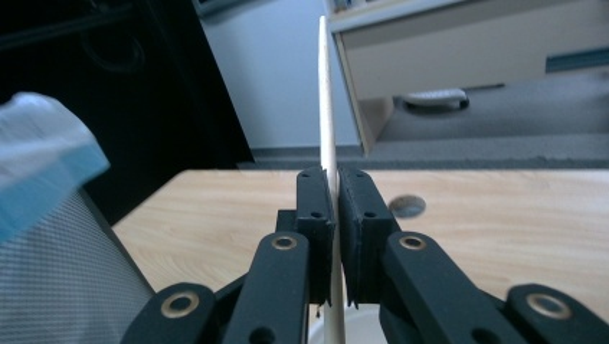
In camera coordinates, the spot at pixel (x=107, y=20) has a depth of 1.36 metres.
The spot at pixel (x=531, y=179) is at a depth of 0.39 metres.
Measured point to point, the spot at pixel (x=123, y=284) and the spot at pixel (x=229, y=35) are 1.69 metres apart.
